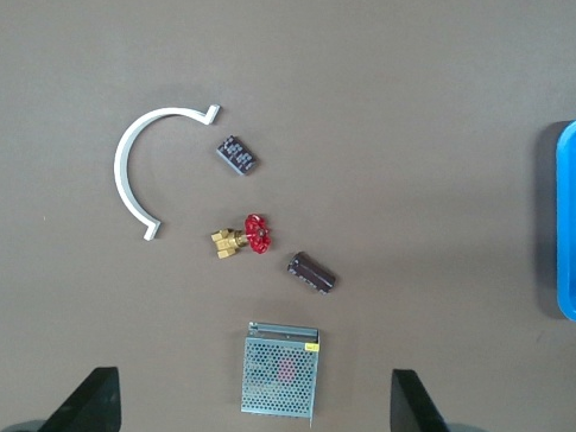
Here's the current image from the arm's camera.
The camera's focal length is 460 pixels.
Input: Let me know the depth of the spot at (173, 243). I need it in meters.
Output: 0.633
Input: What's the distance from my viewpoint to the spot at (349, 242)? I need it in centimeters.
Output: 62.3
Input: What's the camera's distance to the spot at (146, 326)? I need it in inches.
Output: 25.7
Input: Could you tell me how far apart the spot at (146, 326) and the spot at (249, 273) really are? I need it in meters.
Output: 0.170
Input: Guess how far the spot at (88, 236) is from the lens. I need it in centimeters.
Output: 63.6
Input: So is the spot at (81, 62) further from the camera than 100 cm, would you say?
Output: No.
